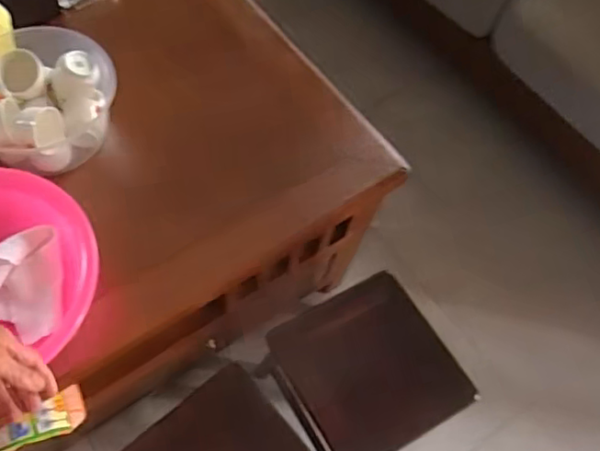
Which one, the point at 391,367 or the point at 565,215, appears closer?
the point at 391,367

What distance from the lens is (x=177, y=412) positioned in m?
0.979

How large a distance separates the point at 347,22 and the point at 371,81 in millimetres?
231

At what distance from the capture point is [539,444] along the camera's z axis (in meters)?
1.315

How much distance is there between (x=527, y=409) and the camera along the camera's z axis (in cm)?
136.1

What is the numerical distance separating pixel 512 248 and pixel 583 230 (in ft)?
0.544

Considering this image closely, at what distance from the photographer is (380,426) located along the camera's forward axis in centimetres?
104.9

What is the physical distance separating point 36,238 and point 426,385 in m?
0.698

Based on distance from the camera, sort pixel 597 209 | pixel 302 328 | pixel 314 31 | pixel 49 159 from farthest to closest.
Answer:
pixel 314 31 > pixel 597 209 > pixel 302 328 > pixel 49 159

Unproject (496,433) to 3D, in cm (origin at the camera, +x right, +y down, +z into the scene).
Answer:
(41.5, 44.5, 132.6)

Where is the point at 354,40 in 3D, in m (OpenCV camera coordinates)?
(0.166, -0.581, 1.915)

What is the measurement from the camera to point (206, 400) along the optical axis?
0.985 metres

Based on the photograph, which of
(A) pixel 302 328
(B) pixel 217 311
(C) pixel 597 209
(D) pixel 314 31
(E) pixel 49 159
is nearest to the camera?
(E) pixel 49 159

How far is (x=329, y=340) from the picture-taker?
1119 mm

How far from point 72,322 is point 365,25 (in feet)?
4.938

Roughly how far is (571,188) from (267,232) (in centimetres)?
101.8

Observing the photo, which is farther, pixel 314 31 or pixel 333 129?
pixel 314 31

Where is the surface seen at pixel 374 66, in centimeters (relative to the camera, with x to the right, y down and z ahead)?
(22.4, -48.7, 187.3)

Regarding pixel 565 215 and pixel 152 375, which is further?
pixel 565 215

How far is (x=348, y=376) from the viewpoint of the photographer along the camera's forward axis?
1.095m

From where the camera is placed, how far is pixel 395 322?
1.119 metres

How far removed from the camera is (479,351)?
1.452 meters

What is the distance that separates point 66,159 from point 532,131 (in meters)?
1.224
